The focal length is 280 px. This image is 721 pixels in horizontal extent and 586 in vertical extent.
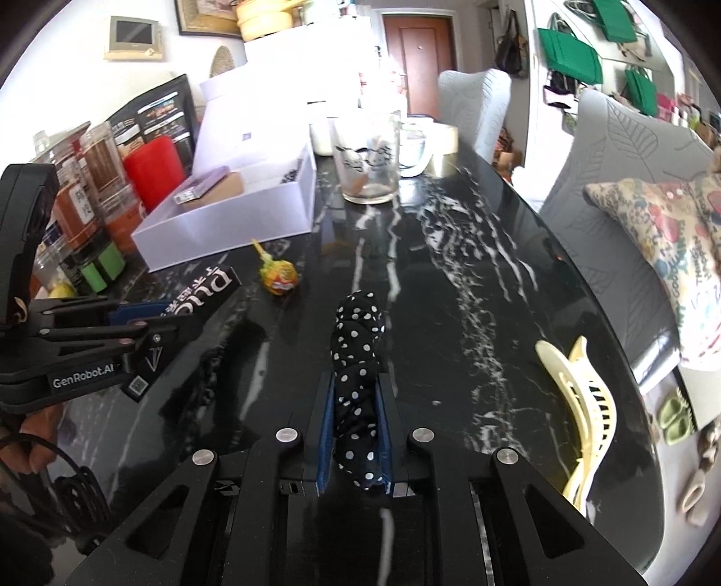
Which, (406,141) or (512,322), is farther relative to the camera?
(406,141)

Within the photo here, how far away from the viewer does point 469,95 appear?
58.1cm

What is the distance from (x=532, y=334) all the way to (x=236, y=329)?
8.45 inches

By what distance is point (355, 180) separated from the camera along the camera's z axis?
289 mm

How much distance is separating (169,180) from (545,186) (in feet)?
6.889

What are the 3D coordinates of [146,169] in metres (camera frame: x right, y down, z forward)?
(-0.333, -0.222, 0.310)

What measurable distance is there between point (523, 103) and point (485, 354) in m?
2.261

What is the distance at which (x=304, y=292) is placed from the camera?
0.716 ft

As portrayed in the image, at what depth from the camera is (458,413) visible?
0.135 metres

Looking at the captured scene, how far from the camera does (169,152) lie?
0.333 meters

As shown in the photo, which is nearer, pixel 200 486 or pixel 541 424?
pixel 200 486

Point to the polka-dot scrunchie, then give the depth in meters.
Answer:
[356,361], 0.120 meters

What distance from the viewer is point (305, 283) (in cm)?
22.5

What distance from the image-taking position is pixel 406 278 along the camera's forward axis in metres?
0.215

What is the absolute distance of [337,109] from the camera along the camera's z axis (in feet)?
1.245

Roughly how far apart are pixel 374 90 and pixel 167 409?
0.639 metres

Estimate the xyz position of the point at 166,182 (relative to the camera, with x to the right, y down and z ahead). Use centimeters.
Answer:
(-31.1, -20.7, 34.9)

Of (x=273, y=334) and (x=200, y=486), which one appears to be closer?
(x=200, y=486)
